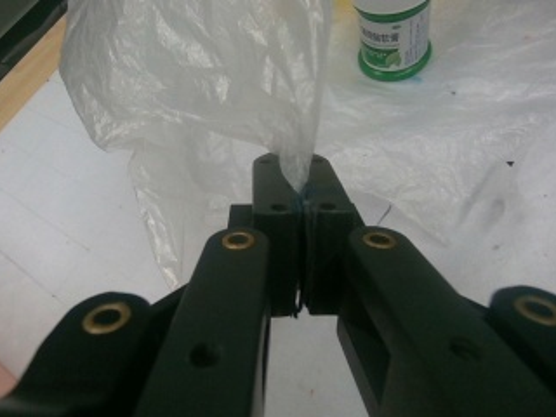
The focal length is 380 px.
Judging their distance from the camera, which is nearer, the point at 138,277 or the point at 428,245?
the point at 428,245

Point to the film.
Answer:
[204,79]

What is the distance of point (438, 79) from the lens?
0.654 ft

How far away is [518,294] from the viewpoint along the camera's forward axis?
0.068 m

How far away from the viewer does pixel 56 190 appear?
238mm

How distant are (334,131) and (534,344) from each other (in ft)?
0.517

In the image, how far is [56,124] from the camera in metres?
0.269

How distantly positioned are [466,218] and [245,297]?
0.431 ft

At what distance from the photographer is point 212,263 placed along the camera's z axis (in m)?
0.074

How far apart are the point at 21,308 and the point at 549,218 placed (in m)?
0.261

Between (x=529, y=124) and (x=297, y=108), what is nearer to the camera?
(x=297, y=108)

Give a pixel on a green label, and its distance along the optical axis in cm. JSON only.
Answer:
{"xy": [388, 56], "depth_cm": 19.4}

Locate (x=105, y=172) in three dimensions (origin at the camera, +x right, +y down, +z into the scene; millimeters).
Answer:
(-108, -22, 233)

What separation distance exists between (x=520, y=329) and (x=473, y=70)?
0.175 metres

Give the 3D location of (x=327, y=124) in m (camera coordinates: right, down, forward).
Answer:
(0.027, -0.046, 0.205)

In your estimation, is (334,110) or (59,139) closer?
(334,110)

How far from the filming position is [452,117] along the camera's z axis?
18.7 cm

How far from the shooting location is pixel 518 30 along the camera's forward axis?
200mm

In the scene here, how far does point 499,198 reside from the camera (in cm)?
16.3
